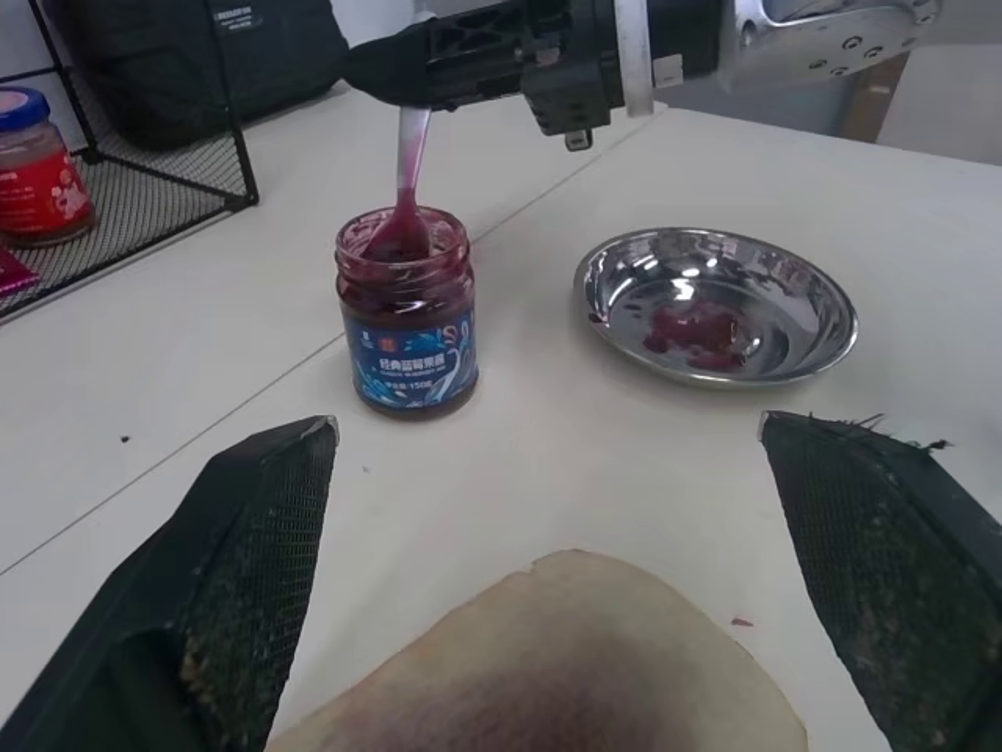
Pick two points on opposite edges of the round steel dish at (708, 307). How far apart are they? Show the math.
True size ≈ 13.6 cm
Opposite edges: (575, 281), (857, 338)
Size in the image = √((857 - 575)² + (338 - 281)²) = 288 px
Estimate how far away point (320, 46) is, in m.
0.58
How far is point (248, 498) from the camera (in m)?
0.07
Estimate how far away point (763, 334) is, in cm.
32.0
